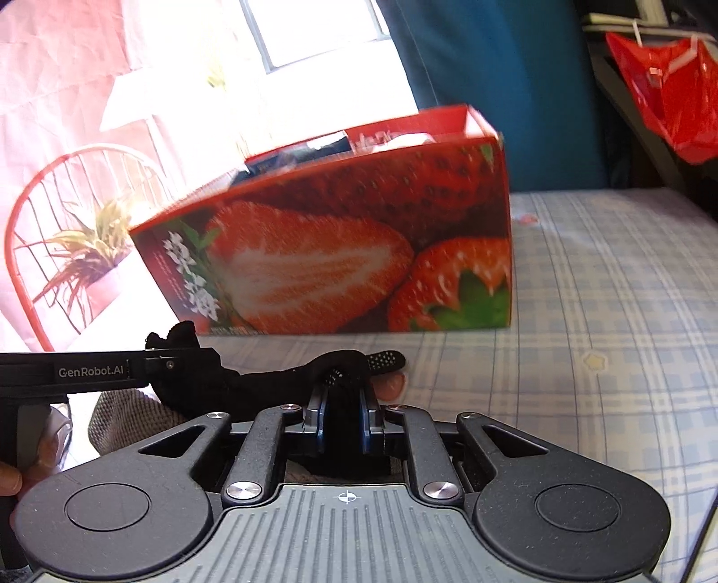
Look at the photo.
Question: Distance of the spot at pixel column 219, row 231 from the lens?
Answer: about 226 millimeters

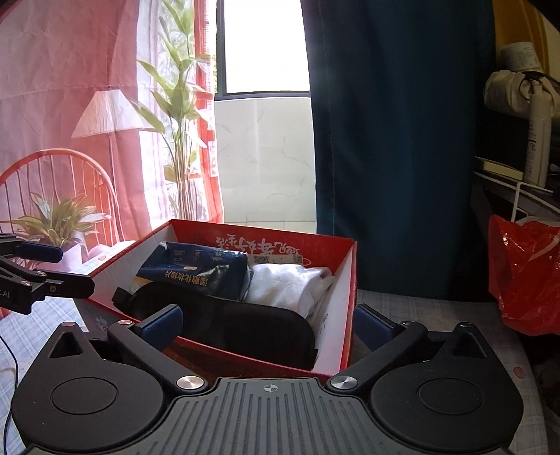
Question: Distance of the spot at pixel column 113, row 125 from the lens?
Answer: about 565 millimeters

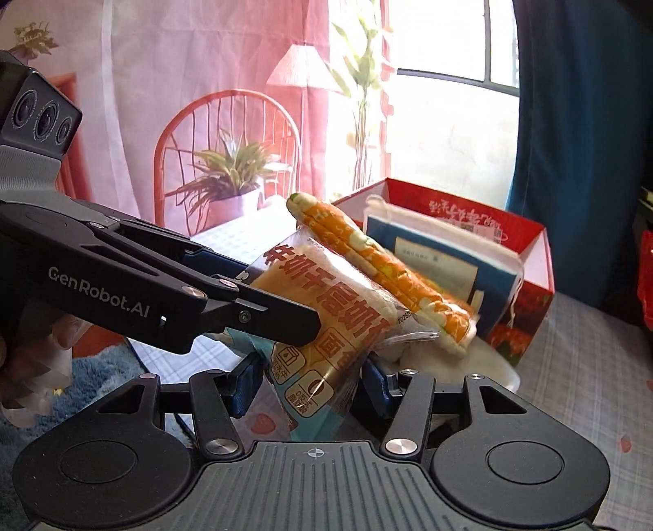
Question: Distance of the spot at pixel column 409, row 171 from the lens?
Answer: about 1991 millimeters

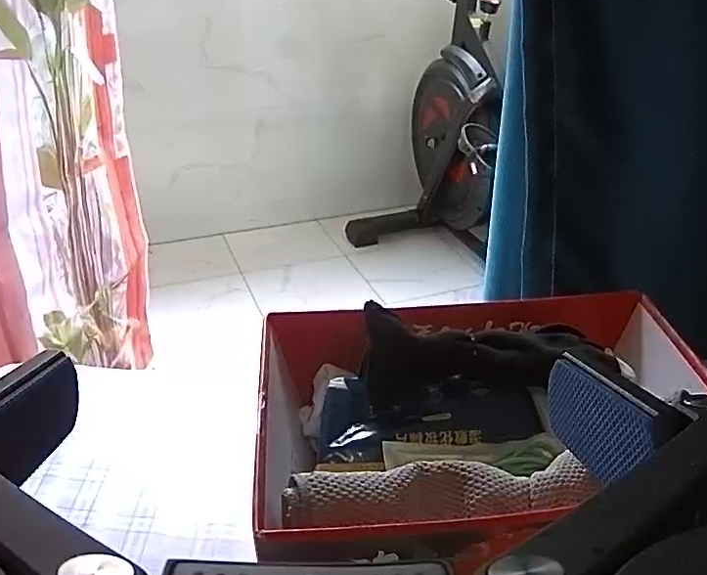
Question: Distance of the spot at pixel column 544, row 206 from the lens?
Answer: about 653 millimeters

